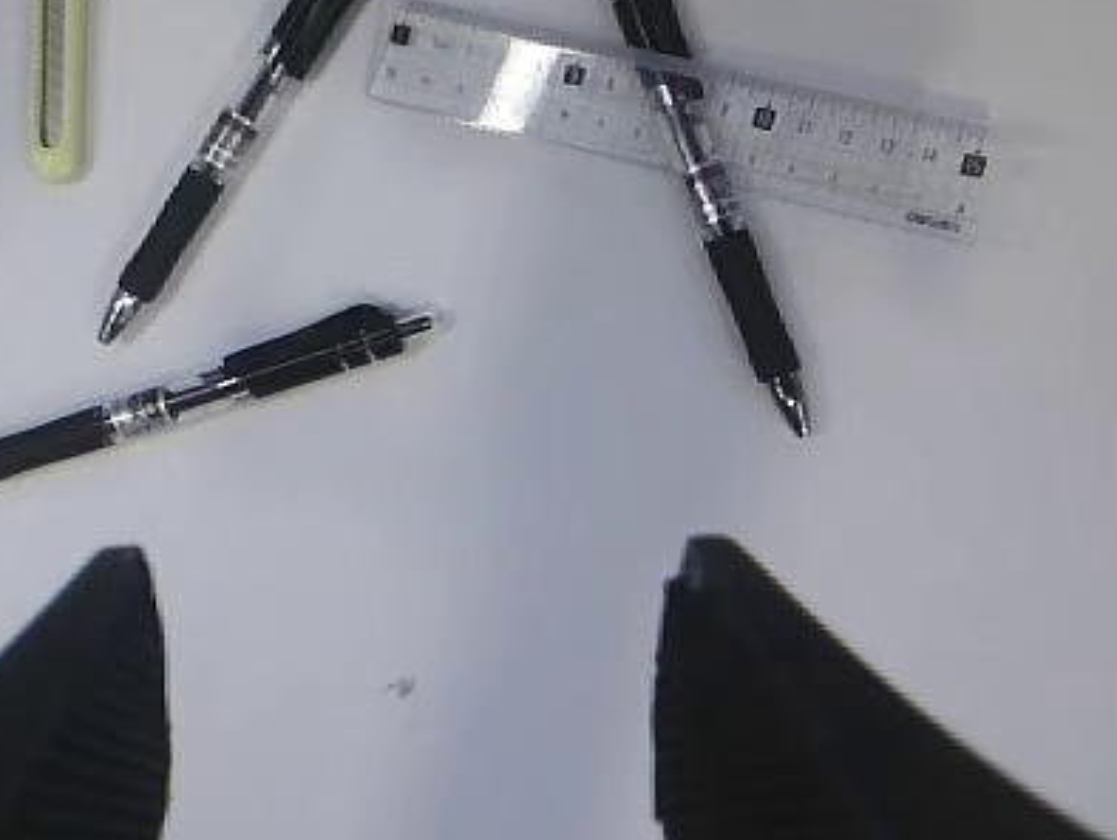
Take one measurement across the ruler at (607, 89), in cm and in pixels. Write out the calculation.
Physical span ≈ 16.1 cm
Endpoints: (380, 36), (988, 178)
Span in pixels = √((988 - 380)² + (178 - 36)²) = 624 px
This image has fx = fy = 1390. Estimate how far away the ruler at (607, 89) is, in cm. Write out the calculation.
Distance from the camera = focal length × physical span / span in pixels = 1390 × 16.1 / 624 = 35.9 cm
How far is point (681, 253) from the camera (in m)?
0.36
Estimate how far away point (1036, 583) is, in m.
0.34
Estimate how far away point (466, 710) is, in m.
0.37
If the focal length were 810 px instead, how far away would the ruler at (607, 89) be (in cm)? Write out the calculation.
Distance from the camera = focal length × physical span / span in pixels = 810 × 16.1 / 624 = 20.9 cm
